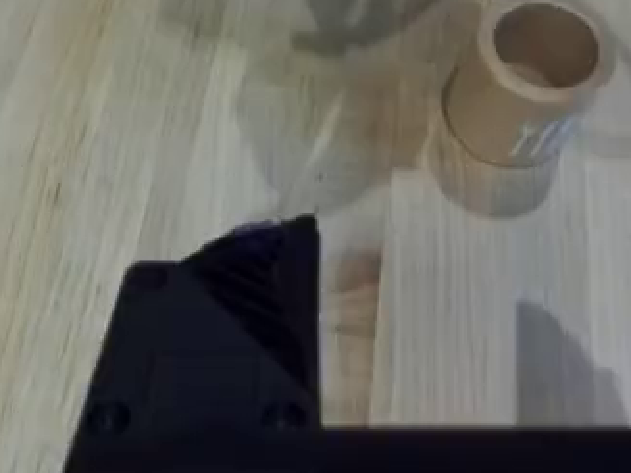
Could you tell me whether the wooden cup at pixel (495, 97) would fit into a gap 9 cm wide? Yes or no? yes
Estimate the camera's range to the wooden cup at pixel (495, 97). 292 mm
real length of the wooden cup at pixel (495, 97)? 73 mm
